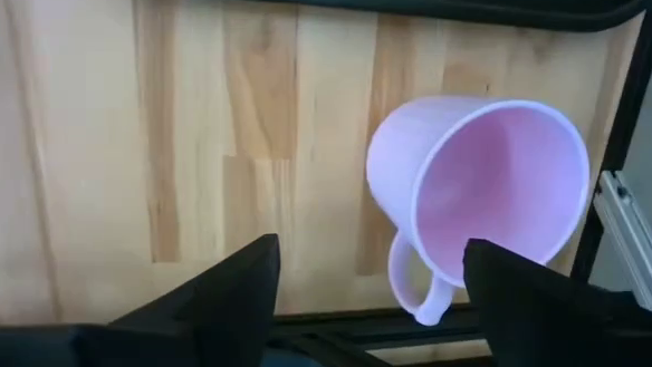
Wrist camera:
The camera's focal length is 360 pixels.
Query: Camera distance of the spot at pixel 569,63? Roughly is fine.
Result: Approx. 0.25 metres.
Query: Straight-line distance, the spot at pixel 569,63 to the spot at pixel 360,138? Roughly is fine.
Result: Approx. 0.16 metres.
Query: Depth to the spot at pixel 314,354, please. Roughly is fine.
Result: Approx. 0.23 metres.
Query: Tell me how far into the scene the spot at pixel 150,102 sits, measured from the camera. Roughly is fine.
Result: Approx. 0.22 metres.
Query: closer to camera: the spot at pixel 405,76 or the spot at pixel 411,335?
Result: The spot at pixel 405,76.
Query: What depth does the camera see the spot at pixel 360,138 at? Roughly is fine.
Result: Approx. 0.24 metres.
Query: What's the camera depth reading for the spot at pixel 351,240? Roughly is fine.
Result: Approx. 0.27 metres.
